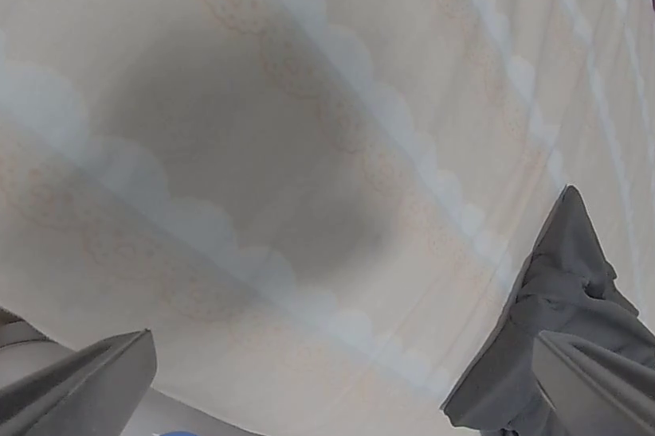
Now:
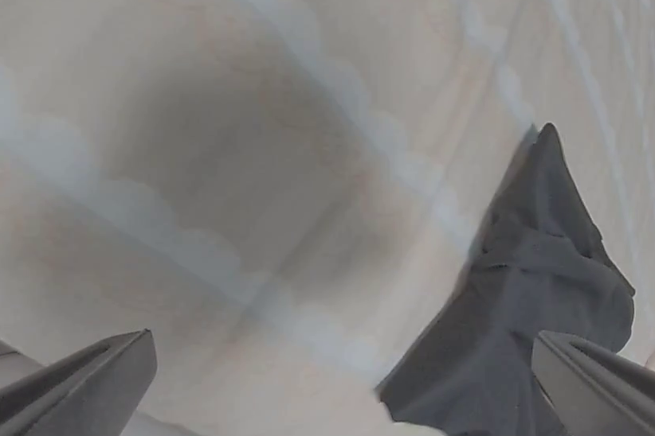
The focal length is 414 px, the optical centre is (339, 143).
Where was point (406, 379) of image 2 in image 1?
[463, 394]
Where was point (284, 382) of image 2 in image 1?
[383, 408]
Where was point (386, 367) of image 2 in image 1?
[450, 390]
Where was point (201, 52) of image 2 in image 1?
[361, 183]
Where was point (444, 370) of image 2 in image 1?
[497, 393]
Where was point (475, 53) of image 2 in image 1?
[534, 146]
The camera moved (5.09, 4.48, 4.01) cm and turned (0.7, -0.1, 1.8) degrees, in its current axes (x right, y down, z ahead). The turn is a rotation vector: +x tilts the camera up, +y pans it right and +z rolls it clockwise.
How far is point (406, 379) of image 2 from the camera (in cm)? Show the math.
In image 1: (463, 394)
Lens distortion: too large to triangulate
Depth by eye: about 17.3 cm
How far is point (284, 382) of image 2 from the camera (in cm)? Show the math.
In image 1: (383, 408)
Lens distortion: too large to triangulate
Depth by eye: about 15.5 cm
